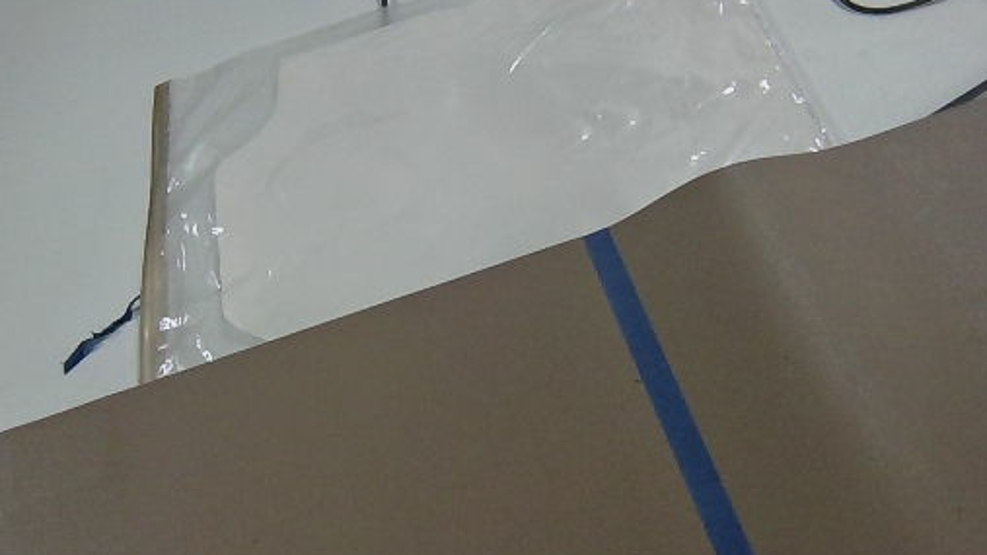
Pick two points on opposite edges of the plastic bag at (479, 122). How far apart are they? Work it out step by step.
True span: about 37.6 cm
Opposite edges: (148, 234), (764, 26)
Apparent span = sqrt((764 - 148)^2 + (234 - 26)^2) = 650 px
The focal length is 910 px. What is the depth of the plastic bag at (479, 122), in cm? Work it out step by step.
Distance from the camera = focal length * true span / apparent span = 910 * 37.6 / 650 = 52.6 cm
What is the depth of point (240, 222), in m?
0.52
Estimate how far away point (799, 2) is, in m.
0.53
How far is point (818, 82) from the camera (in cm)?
49.3
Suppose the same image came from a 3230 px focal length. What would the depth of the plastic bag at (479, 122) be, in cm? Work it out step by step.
Distance from the camera = focal length * true span / apparent span = 3230 * 37.6 / 650 = 186.8 cm
